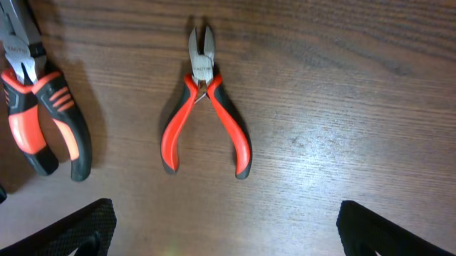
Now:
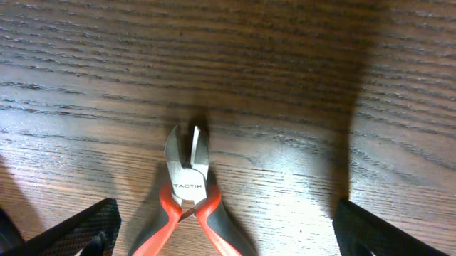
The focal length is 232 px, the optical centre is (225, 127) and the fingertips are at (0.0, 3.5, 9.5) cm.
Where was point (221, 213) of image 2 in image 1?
[223, 93]
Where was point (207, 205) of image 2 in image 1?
[213, 81]
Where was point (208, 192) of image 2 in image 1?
[214, 74]
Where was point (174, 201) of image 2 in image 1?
[193, 81]
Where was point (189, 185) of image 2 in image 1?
[203, 68]
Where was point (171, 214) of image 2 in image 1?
[192, 90]
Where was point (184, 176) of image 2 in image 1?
[199, 61]
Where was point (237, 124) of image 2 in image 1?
[231, 29]
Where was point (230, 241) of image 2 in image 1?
[229, 112]
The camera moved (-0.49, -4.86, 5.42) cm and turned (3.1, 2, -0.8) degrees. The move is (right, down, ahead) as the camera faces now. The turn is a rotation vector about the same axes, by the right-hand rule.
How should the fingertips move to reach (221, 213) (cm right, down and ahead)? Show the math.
In image 1: (223, 93)
Lens distortion: small
Corrected for the turn = (223, 93) rotated by (-3.1, -2, 0.8) degrees = (215, 106)
Parallax in y = 106 - 213 = -107 px
Pixels from centre = 106 - 127 = -21 px
Depth = (focal length · move down - pixels from centre · move ahead) / parallax = (232 · (-4.86) - (-21) · 5.42) / (-107) = (-1127.52 - (-113.82)) / (-107) = -1013.7 / (-107) = 9.5 cm
Right of the camera = (x - centre x) · depth / focal length = (221 - 225) · 9.5 / 232 = -0.2 cm
Down from the camera = (y - centre y) · depth / focal length = (213 - 127) · 9.5 / 232 = 3.5 cm
Offset = (right, down, depth) - fingertips = (-0.2, 3.5, 9.5) - (0.0, 3.5, 9.5) = (-0.2, 0.0, 0.0) cm
Is that point where the fingertips would close? yes
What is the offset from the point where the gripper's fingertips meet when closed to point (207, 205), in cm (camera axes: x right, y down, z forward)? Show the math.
In image 1: (213, 81)
Lens distortion: small
Corrected for the turn = (213, 81) rotated by (-3.1, -2, 0.8) degrees = (206, 94)
Parallax in y = 94 - 205 = -111 px
Pixels from centre = 94 - 127 = -33 px
Depth = (focal length · move down - pixels from centre · move ahead) / parallax = (232 · (-4.86) - (-33) · 5.42) / (-111) = (-1127.52 - (-178.86)) / (-111) = -948.66 / (-111) = 8.5 cm
Right of the camera = (x - centre x) · depth / focal length = (207 - 225) · 8.5 / 232 = -0.7 cm
Down from the camera = (y - centre y) · depth / focal length = (205 - 127) · 8.5 / 232 = 2.9 cm
Offset = (right, down, depth) - fingertips = (-0.7, 2.9, 8.5) - (0.0, 3.5, 9.5) = (-0.7, -0.6, -1.0) cm
Is that point where the fingertips would close? yes
